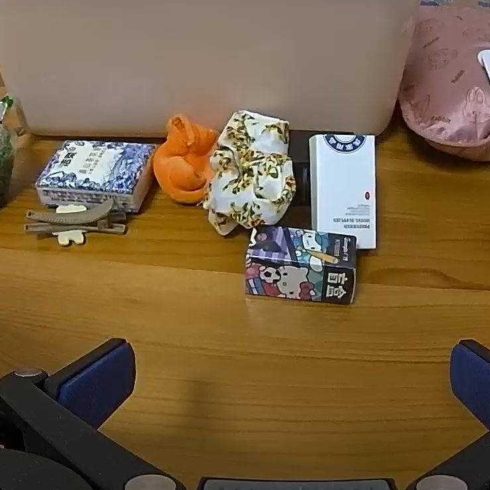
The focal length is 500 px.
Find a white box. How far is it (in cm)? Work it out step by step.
Position in the image: (342, 189)
Edge pixels: (311, 192), (376, 191)
Span in pixels = sqrt((376 - 311)**2 + (192 - 191)**2) = 65 px
Real span ~ 3.3 cm
Distance from the camera = focal length * real span / span in pixels = 500 * 3.3 / 65 = 25.4 cm
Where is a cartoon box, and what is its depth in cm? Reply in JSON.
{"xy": [301, 273], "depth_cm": 22.5}
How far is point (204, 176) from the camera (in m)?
0.283
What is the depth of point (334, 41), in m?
0.266
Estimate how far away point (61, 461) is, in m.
0.063
